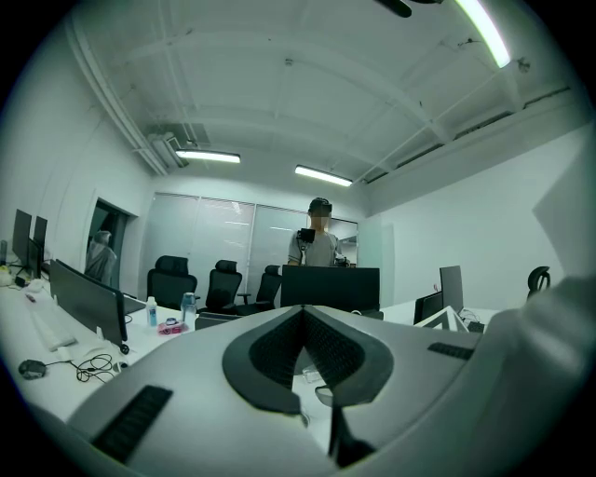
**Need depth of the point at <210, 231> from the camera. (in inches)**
95.8 inches

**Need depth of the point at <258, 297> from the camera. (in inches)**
86.6 inches

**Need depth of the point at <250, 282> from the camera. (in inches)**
98.1 inches

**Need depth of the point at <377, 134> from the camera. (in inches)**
82.9 inches

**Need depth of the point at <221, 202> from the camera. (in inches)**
101.0 inches

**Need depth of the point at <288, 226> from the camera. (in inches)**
113.4 inches

